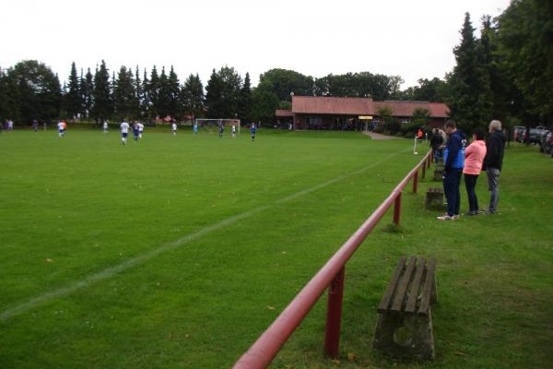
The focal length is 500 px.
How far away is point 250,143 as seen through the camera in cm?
4488

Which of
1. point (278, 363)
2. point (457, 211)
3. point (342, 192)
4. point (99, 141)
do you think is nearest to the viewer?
point (278, 363)

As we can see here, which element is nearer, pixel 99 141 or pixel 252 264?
pixel 252 264

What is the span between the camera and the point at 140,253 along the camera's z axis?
23.5 ft

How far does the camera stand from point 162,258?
6.91 m

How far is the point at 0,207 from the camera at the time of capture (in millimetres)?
10391

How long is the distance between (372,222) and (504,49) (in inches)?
769

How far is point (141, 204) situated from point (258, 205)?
8.61 feet

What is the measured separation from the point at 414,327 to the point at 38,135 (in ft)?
188

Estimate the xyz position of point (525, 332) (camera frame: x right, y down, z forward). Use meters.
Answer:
(2.40, 1.42, 4.82)

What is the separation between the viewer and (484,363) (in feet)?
13.5

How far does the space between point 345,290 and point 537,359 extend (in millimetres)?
2192

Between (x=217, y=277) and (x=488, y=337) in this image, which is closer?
(x=488, y=337)

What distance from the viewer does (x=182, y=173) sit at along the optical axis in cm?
1769

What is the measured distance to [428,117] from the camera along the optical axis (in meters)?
76.6

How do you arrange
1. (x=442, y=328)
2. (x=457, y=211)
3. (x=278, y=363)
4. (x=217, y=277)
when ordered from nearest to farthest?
(x=278, y=363), (x=442, y=328), (x=217, y=277), (x=457, y=211)

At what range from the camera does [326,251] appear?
758cm

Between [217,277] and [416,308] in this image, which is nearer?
[416,308]

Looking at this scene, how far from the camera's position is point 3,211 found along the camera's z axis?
988 cm

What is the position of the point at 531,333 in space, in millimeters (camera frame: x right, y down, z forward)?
(2445, 1428, 4801)

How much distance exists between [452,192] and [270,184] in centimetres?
596

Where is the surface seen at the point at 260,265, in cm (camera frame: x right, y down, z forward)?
(-22, 108, 673)

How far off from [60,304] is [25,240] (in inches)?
120
